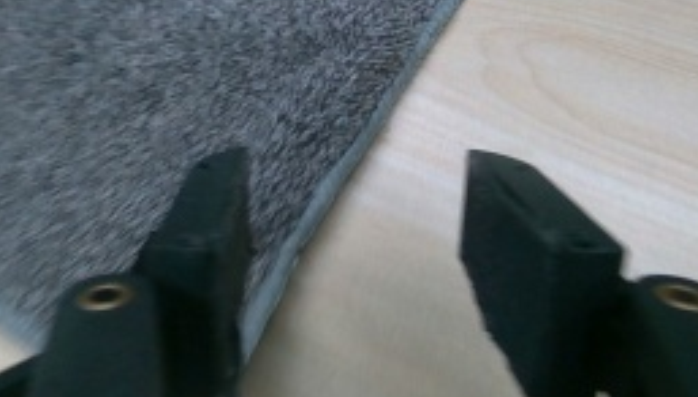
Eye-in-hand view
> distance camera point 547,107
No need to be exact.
18 cm
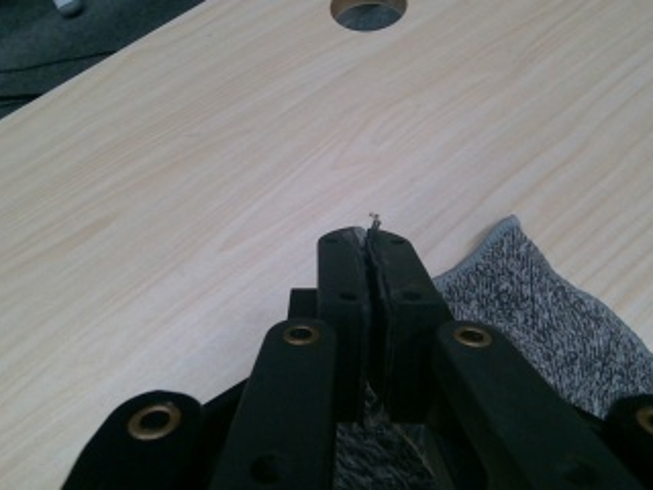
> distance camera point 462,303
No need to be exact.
19 cm
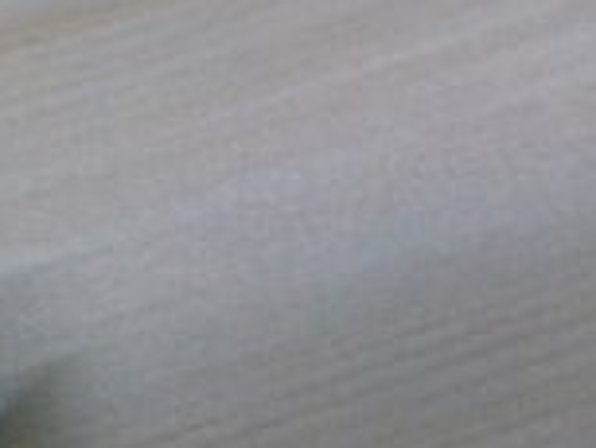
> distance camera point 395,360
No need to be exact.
10 cm
